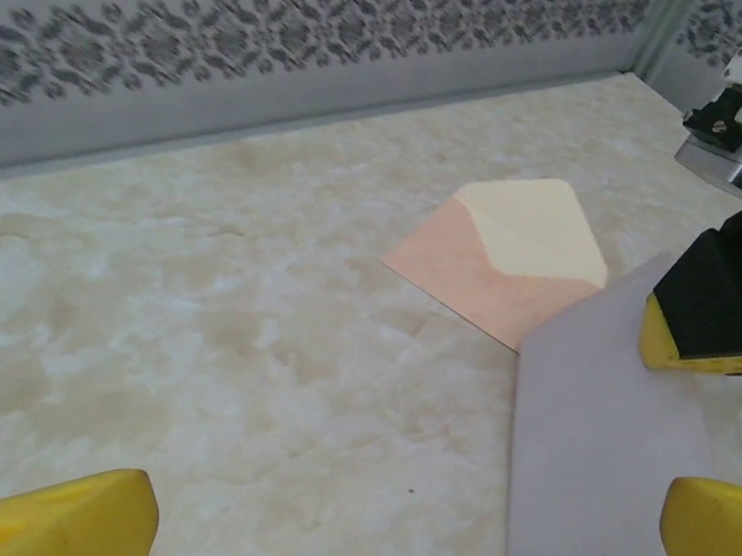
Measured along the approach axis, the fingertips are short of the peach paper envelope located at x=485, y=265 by 0.338 m.
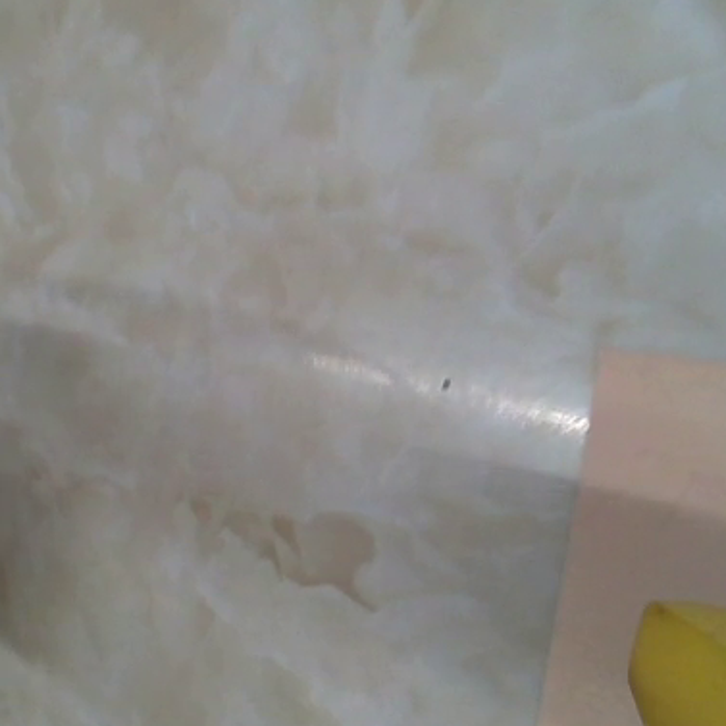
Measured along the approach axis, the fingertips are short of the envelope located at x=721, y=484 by 0.084 m.
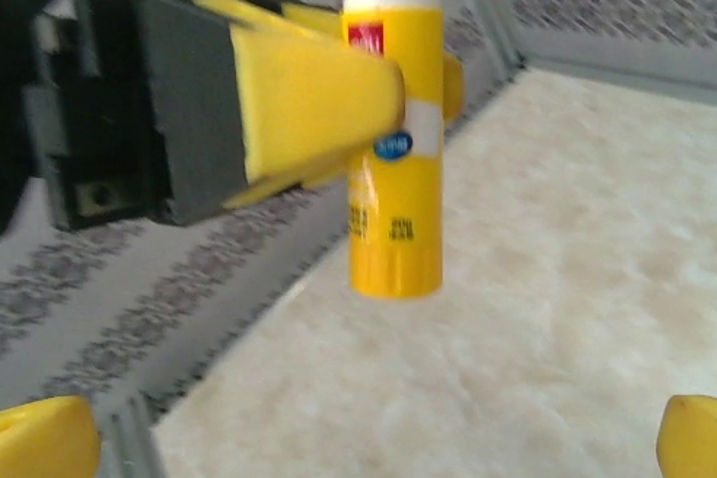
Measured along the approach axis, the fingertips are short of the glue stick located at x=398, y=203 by 0.058 m.
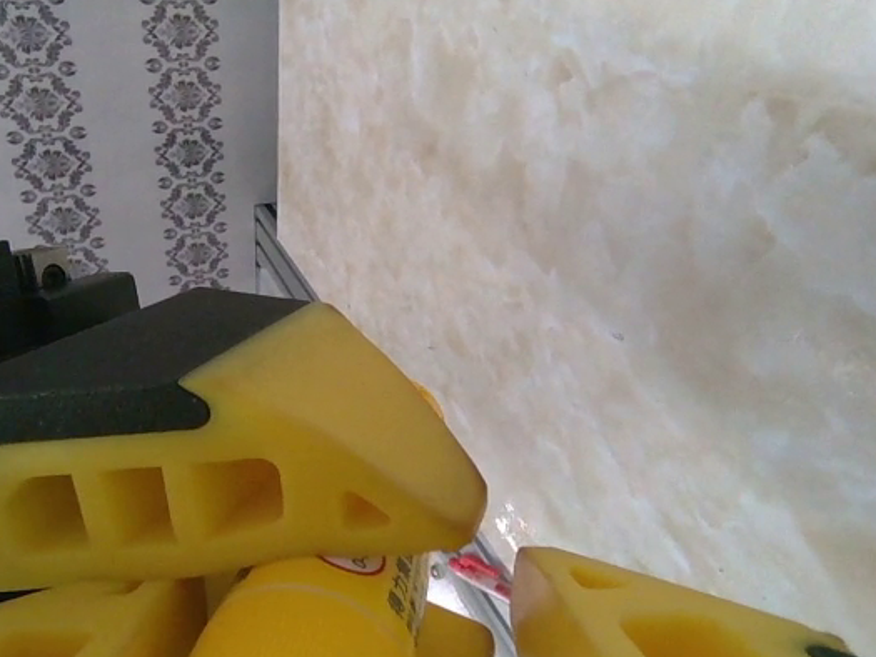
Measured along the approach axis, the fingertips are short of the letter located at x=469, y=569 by 0.234 m.
